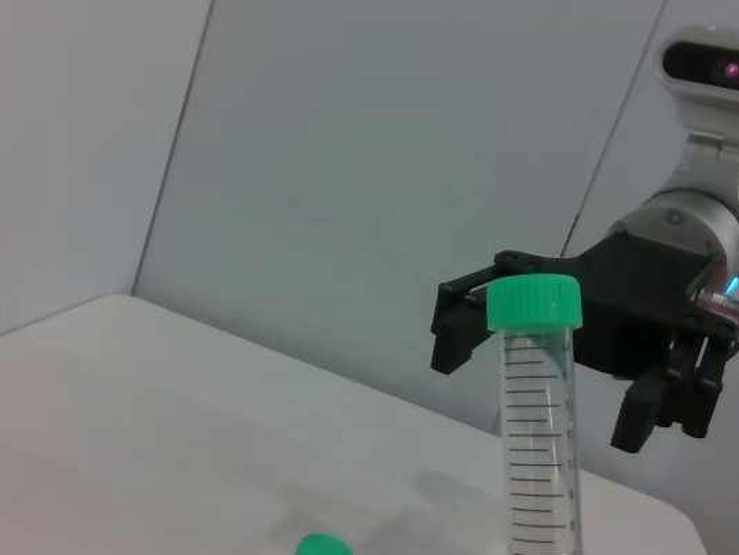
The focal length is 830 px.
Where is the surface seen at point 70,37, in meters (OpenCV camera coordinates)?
(-0.208, -0.167, 0.582)

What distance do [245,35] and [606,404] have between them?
0.486 metres

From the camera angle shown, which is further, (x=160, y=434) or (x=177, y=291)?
(x=177, y=291)

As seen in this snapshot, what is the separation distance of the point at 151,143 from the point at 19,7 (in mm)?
251

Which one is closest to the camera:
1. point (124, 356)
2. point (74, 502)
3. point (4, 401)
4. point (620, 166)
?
point (74, 502)

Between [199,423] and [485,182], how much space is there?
1.138 feet

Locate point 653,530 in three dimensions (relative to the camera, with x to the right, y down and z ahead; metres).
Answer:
(0.238, 0.213, 0.717)

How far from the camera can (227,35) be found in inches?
31.09

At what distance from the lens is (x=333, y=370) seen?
82.8cm

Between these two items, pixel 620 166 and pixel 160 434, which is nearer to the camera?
pixel 160 434

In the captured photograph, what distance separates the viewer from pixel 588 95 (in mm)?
753

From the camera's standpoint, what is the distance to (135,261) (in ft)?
2.699

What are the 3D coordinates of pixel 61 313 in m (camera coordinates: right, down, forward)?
(-0.262, 0.031, 0.708)

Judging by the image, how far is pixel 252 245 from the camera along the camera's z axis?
819 millimetres

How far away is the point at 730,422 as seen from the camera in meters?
0.782

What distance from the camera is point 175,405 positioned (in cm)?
61.9

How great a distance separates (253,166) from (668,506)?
50.0 cm

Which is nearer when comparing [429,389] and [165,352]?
[165,352]

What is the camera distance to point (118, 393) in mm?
606

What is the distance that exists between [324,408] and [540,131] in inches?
12.40

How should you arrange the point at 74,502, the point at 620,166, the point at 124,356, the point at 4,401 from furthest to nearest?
1. the point at 620,166
2. the point at 124,356
3. the point at 4,401
4. the point at 74,502

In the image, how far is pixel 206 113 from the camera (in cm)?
80.4

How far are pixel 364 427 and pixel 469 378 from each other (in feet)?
0.487
